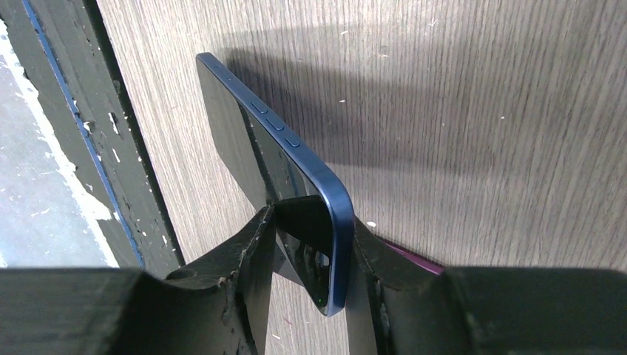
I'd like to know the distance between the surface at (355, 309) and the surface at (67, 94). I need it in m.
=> about 0.306 m
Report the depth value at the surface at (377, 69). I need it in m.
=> about 0.160 m
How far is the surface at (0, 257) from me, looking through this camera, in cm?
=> about 55.7 cm
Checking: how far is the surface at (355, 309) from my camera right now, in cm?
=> about 8.4 cm
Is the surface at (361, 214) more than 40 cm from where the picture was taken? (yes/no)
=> no
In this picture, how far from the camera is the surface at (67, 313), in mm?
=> about 31 mm
